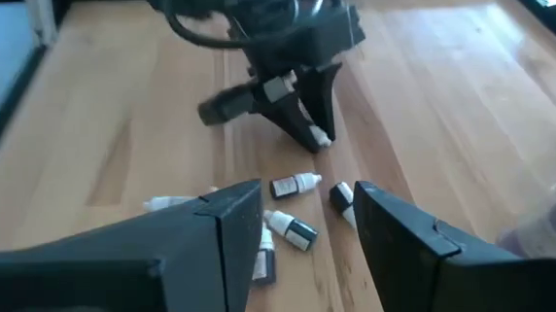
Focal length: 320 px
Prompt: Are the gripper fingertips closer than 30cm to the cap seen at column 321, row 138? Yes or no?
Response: Yes.

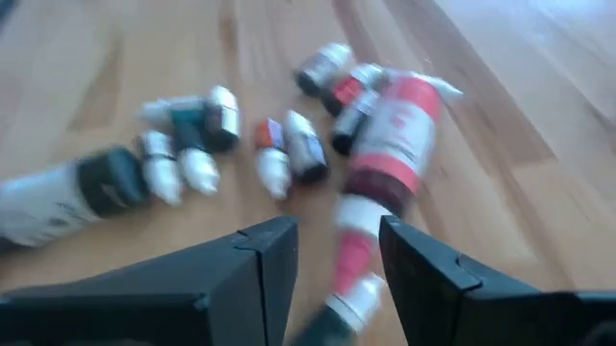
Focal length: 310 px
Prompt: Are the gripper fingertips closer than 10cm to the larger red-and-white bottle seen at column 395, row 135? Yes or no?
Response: Yes.

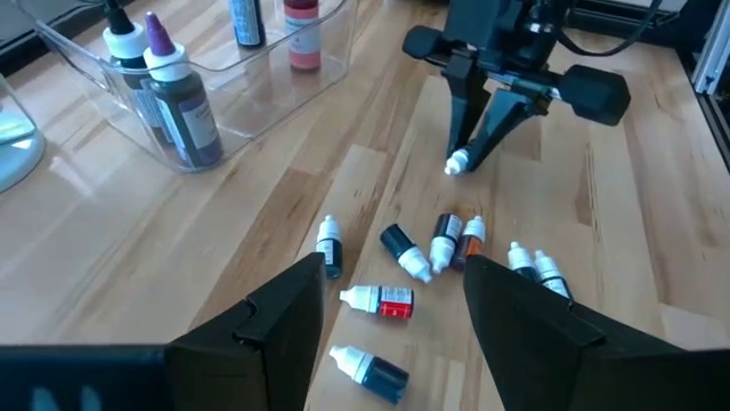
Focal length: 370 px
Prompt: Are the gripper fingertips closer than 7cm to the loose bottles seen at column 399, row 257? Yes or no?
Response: No.

